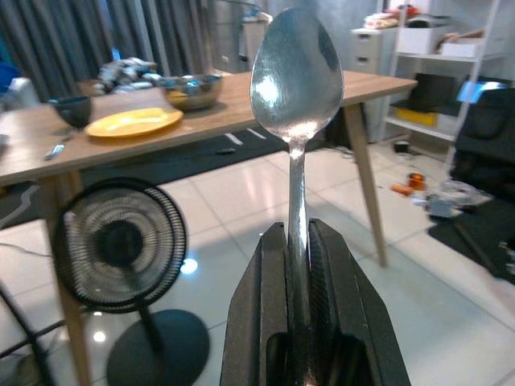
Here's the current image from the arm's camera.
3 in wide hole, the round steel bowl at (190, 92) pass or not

no

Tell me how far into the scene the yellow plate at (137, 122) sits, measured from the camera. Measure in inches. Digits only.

28.3

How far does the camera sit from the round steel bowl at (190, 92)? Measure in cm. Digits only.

73.2

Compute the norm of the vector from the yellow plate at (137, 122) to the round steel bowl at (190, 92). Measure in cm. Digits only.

13.5

